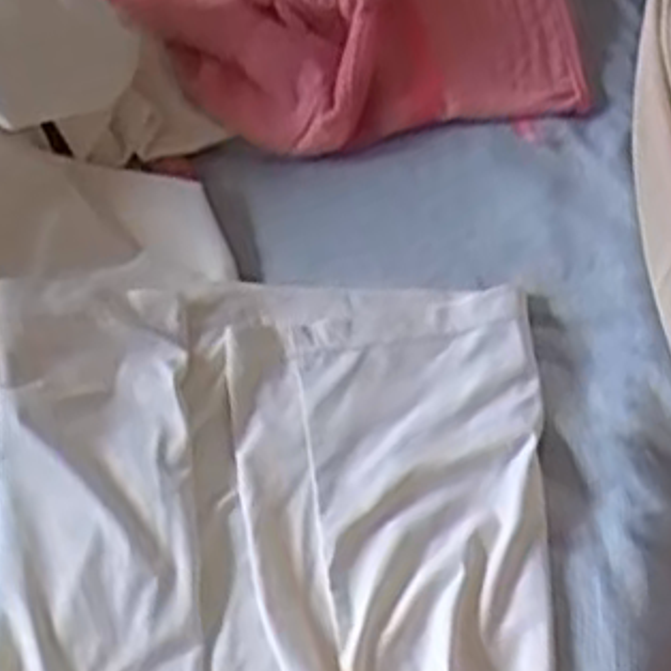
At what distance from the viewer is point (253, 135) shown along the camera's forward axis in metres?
0.713

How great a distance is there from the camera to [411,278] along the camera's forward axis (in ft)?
2.212

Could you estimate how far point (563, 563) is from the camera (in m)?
0.583

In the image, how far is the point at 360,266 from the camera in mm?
679

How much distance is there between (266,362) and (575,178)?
0.636ft

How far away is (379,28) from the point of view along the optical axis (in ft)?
2.350

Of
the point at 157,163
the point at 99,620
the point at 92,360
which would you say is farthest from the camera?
the point at 157,163

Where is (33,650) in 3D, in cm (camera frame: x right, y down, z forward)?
(-13.1, 13.7, 57.6)

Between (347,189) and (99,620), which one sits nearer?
(99,620)

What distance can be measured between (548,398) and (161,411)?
0.598 feet

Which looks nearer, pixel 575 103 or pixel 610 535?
pixel 610 535

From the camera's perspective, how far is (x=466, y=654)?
22.15 inches

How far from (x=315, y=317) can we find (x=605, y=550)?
0.183 metres

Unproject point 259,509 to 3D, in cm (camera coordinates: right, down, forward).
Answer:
(-3.5, 8.0, 60.9)

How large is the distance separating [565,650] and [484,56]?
334 mm

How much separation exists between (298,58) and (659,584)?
325mm

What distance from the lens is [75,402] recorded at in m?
0.634

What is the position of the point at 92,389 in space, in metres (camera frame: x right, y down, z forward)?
(-0.115, 0.026, 0.642)

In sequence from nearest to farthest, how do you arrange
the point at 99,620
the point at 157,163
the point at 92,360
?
the point at 99,620 < the point at 92,360 < the point at 157,163

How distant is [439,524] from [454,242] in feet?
0.518

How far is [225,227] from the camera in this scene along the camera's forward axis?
0.694 metres

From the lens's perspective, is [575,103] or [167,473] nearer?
[167,473]

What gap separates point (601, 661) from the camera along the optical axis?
1.828 feet
